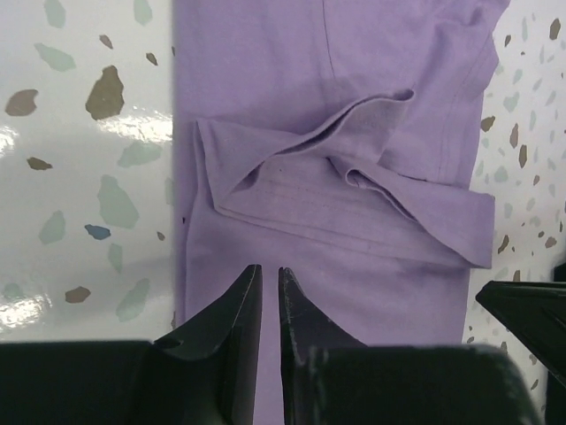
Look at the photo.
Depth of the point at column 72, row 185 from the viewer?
15.6 cm, roughly.

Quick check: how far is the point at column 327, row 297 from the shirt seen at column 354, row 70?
Roughly 13.8 cm.

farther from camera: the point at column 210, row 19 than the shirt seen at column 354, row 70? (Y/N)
N

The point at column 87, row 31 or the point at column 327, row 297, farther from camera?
The point at column 327, row 297 is deeper.

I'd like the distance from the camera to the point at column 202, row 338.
That's 7.4 cm.

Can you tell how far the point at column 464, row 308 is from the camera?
That's 29.9 cm.

